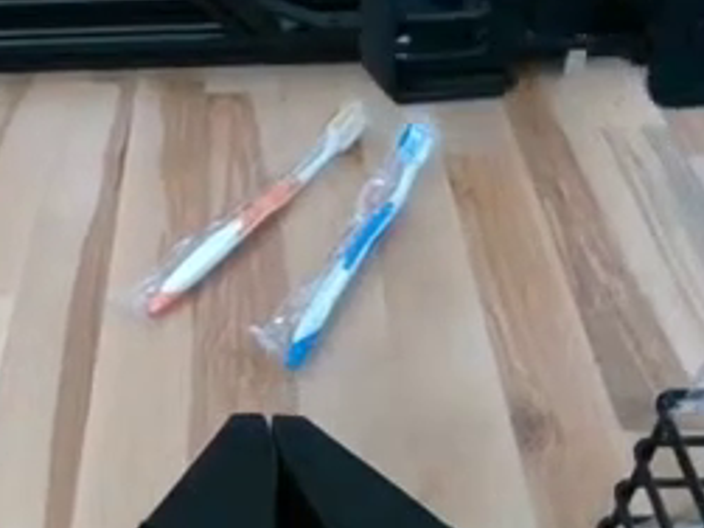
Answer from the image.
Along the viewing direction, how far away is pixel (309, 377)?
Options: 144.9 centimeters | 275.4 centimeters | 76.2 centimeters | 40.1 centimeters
40.1 centimeters
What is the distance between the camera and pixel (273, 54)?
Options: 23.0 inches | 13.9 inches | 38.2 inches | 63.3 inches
23.0 inches
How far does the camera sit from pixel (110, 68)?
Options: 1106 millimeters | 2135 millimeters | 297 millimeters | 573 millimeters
573 millimeters
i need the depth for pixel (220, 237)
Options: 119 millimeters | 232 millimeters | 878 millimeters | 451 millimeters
451 millimeters
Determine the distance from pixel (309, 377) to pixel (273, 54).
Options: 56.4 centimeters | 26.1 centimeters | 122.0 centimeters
26.1 centimeters
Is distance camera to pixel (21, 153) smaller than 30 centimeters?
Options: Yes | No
No
